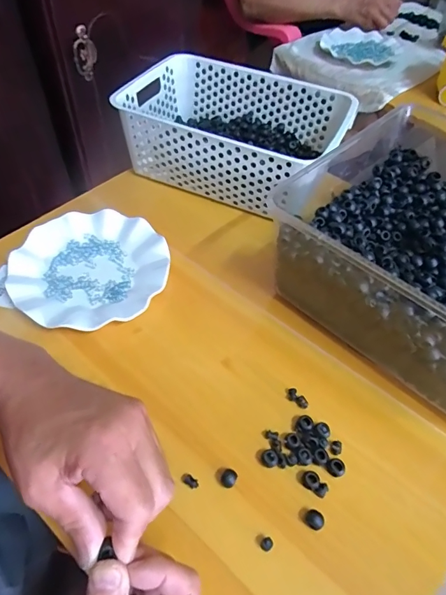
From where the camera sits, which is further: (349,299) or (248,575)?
(349,299)

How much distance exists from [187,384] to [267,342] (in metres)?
0.102

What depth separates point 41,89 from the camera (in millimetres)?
737

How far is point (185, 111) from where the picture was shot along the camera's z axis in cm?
72.1

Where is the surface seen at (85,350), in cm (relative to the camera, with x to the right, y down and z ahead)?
(-14.9, 5.8, 44.8)

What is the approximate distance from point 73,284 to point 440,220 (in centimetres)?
45.2

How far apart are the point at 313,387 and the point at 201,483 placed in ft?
0.494

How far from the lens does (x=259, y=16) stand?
3.433 ft

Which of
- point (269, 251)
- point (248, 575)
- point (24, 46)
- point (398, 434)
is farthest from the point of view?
point (24, 46)

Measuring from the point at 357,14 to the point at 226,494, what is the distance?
3.600ft

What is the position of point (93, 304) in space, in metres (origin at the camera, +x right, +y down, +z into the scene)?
(-0.150, 0.008, 0.475)

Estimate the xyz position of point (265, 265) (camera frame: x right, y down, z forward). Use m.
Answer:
(0.056, -0.042, 0.541)

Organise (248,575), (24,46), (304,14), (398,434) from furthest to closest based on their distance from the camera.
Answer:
(304,14) > (24,46) > (398,434) > (248,575)

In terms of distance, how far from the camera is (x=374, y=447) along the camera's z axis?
393mm

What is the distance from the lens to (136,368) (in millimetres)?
437

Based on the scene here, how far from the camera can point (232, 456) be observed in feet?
1.246

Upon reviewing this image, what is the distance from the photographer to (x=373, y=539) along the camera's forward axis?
0.344 m

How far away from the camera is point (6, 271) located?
0.497 m

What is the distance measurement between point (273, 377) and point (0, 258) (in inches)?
14.52

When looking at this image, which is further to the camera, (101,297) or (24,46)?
(24,46)

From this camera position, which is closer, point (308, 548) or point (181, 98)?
point (308, 548)

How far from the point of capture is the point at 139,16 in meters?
0.782

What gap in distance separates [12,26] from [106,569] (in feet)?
2.511
